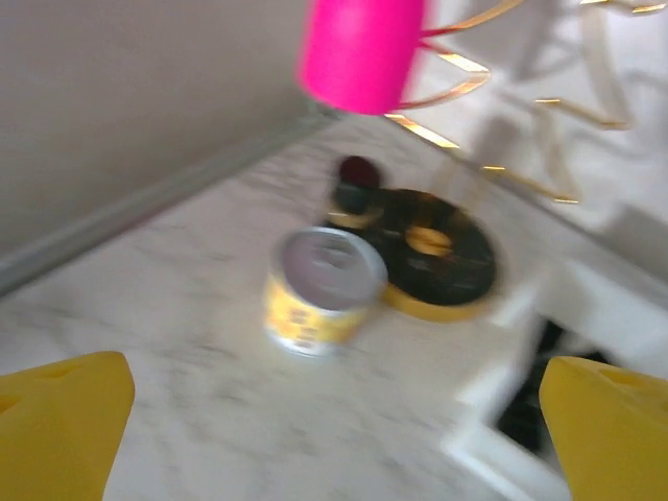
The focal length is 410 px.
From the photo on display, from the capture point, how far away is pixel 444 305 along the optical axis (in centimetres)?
34.0

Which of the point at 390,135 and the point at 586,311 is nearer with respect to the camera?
the point at 586,311

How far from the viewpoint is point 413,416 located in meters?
0.290

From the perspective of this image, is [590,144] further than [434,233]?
Yes

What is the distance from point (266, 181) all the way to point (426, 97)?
265 mm

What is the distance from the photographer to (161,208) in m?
0.370

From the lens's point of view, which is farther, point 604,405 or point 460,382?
point 460,382

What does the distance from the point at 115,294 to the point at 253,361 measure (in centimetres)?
11.4

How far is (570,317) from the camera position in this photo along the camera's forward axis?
0.335 meters

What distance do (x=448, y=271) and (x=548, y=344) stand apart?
0.327ft

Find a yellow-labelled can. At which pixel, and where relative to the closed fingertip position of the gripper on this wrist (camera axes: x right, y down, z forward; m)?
(319, 287), offset (-0.009, -0.004, 0.175)

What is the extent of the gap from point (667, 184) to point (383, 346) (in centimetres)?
36.7

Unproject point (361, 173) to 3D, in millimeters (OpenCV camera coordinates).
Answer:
(21, -54, 294)

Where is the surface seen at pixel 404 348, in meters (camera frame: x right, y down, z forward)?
(0.057, 0.079, 0.327)

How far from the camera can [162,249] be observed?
1.106 feet

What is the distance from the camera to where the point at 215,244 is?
1.162ft

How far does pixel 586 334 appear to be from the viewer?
1.092 feet

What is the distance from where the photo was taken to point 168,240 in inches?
13.60
